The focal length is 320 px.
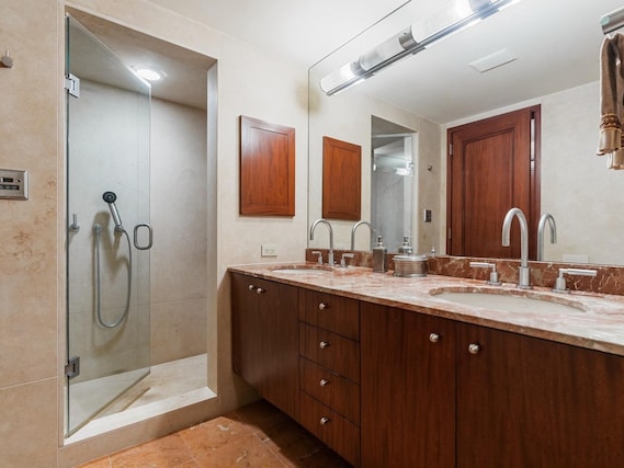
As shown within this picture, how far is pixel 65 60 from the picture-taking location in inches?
58.9

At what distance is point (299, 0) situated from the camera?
1.61 m

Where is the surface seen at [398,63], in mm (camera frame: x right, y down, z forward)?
(486, -954, 1787)

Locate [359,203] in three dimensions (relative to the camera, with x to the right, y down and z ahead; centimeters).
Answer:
(31, -20, 212)

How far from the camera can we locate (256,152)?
2.01 meters

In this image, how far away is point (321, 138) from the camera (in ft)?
7.44

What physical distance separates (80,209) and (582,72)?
8.05 feet

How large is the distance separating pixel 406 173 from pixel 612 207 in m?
0.90

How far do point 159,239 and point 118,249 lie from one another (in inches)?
17.1

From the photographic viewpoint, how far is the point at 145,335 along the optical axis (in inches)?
94.2

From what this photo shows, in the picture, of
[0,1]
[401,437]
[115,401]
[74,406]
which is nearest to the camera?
[401,437]

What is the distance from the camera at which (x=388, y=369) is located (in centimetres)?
103

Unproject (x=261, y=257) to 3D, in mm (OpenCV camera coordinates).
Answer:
(-318, 147, 2074)

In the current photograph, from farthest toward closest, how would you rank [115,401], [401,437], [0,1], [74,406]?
[115,401] → [74,406] → [0,1] → [401,437]

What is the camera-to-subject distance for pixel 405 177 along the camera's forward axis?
1.79 metres

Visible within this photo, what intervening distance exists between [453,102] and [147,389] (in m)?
2.48

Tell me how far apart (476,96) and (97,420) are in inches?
95.2

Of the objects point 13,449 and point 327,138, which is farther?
point 327,138

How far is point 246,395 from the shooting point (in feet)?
6.56

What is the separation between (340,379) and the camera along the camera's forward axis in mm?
1208

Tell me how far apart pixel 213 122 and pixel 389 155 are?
1.06m

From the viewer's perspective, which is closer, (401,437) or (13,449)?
(401,437)

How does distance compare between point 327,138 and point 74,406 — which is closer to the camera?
point 74,406
